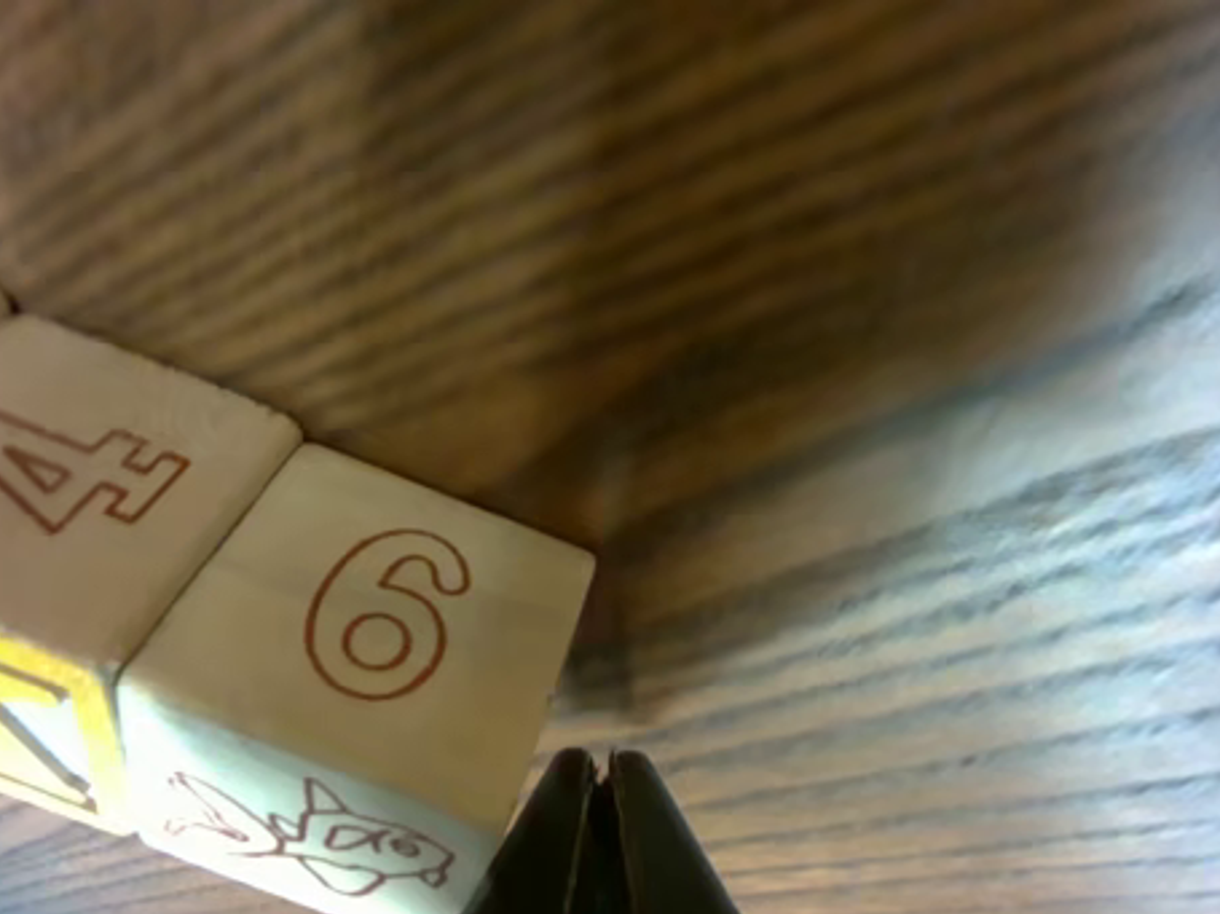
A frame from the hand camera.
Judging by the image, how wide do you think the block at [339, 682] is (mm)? 33 mm
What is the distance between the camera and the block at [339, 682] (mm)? 73 mm
